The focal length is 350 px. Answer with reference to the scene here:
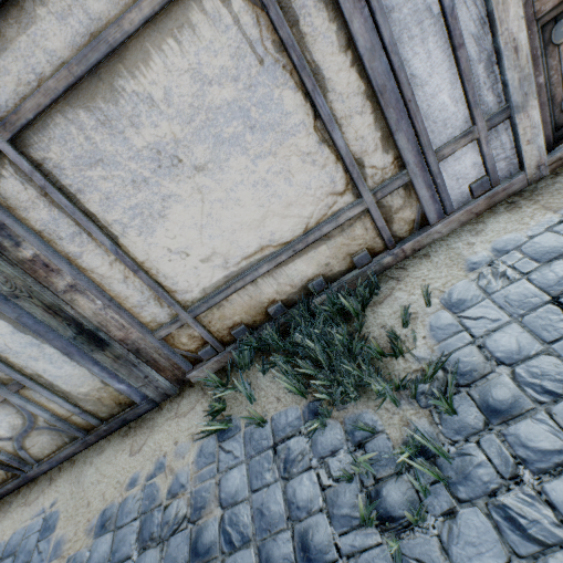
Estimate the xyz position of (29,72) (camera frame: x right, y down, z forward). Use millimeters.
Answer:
(-1448, -1199, 1945)

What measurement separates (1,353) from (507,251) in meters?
4.05

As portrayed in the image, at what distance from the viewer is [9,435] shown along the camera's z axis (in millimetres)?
3397

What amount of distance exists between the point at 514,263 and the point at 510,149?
940 millimetres

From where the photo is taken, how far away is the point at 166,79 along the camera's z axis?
2.09 meters

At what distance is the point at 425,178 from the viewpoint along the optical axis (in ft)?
8.97

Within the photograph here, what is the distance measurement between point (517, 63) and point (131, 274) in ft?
10.1

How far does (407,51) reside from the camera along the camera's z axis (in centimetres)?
227

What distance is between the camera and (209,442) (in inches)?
112

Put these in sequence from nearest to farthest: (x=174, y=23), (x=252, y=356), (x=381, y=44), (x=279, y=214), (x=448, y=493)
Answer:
(x=448, y=493)
(x=174, y=23)
(x=381, y=44)
(x=279, y=214)
(x=252, y=356)

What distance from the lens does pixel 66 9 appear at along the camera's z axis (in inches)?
72.3

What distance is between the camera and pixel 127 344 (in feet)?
10.2

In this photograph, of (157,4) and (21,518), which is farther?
(21,518)

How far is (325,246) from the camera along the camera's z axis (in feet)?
9.63

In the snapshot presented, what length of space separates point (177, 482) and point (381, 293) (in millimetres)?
2196

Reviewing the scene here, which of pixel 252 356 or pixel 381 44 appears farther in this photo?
pixel 252 356

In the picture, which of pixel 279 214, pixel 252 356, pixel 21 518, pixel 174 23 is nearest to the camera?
pixel 174 23

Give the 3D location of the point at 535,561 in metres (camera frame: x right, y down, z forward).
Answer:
(1.03, 1.13, 1.50)

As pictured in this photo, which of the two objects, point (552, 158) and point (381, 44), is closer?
point (381, 44)

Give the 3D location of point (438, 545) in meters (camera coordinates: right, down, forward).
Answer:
(0.72, 1.22, 1.69)

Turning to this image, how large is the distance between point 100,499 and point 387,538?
2.53 m

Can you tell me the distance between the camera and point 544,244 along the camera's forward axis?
8.13 feet

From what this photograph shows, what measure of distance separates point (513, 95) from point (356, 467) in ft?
8.66
